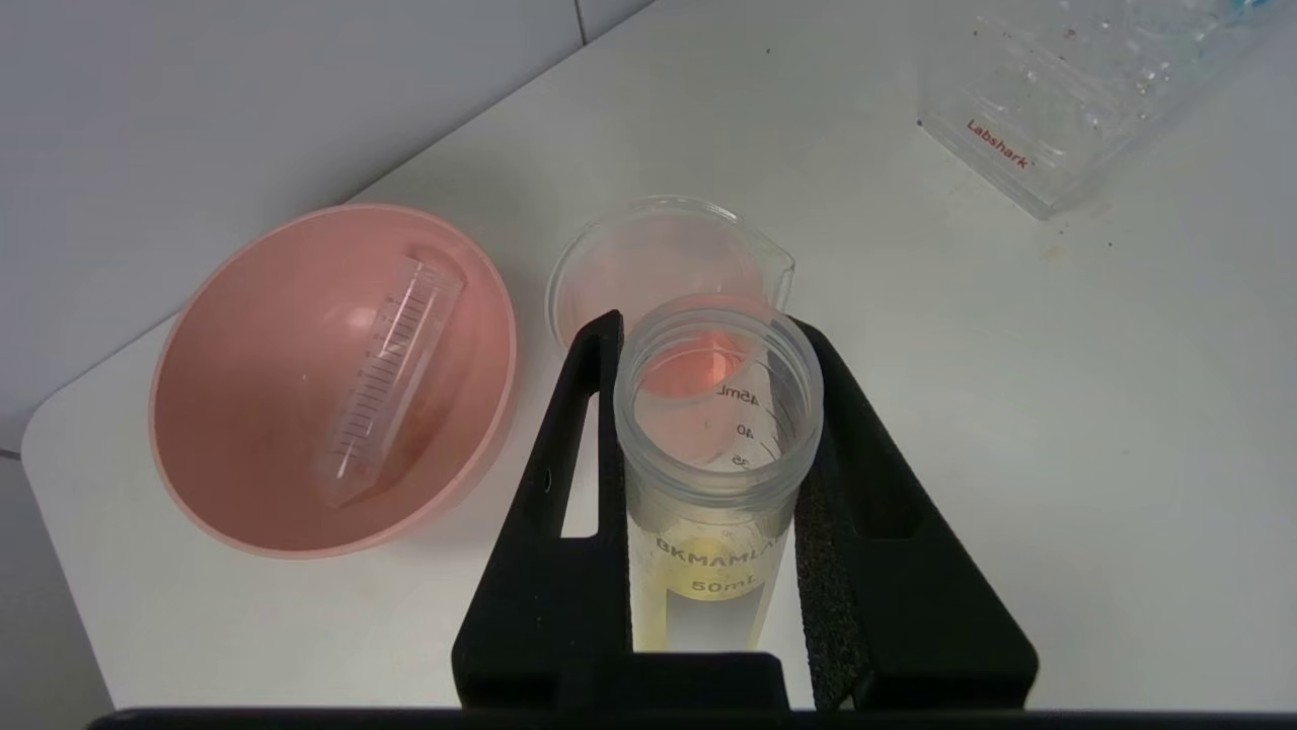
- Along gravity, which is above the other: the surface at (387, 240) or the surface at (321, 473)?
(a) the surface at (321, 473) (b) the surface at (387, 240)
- b
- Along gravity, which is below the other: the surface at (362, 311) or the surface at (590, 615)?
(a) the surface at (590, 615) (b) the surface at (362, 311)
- b
